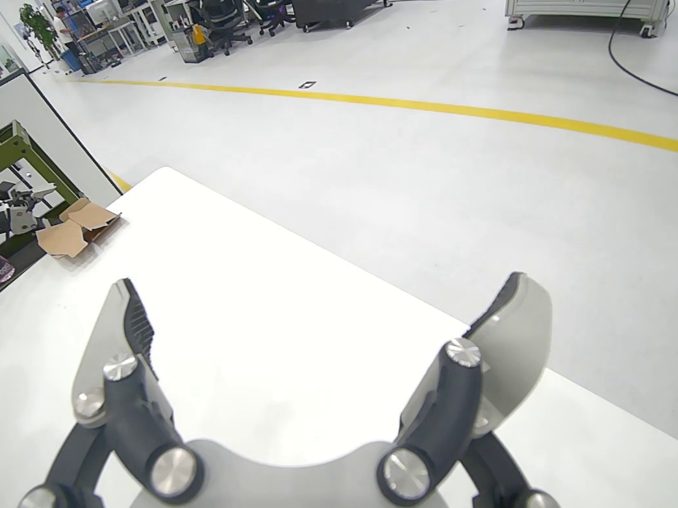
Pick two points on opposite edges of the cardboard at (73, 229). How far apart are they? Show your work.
True span ≈ 13.2 cm
Endpoints: (46, 251), (102, 208)
Span in pixels = √((102 - 46)² + (251 - 208)²) = 71 px
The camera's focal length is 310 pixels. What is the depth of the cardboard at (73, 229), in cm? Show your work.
Depth = focal length · true span / span in pixels = 310 · 13.2 / 71 = 57.6 cm
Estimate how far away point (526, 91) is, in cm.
169.9
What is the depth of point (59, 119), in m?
1.260
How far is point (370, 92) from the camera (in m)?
2.090
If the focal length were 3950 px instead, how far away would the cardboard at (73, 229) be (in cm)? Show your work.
Depth = focal length · true span / span in pixels = 3950 · 13.2 / 71 = 734.4 cm
